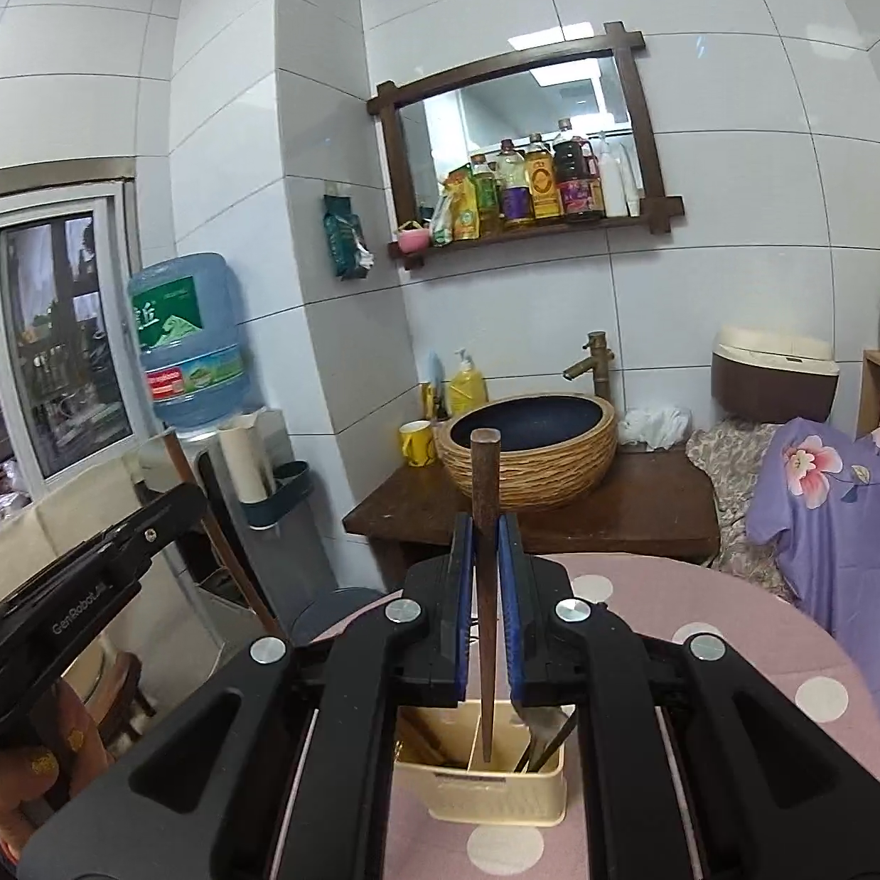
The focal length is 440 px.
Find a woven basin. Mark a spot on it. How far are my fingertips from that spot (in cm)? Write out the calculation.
Where the fingertips would meet: pixel (488, 535), depth ≈ 12.9 cm
Woven basin: pixel (556, 473), depth ≈ 78.4 cm
Forward = object depth - fingertip depth = 78.4 - 12.9 = 65.5 cm
Right of the fingertips ≈ 12.9 cm
Down from the fingertips ≈ 7.0 cm
Distance = √(forward² + right² + down²) = √(65.5² + 12.9² + 7.0²) = 67.1 cm
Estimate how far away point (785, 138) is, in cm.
71.3
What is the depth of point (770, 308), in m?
0.885
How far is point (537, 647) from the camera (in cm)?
7.3
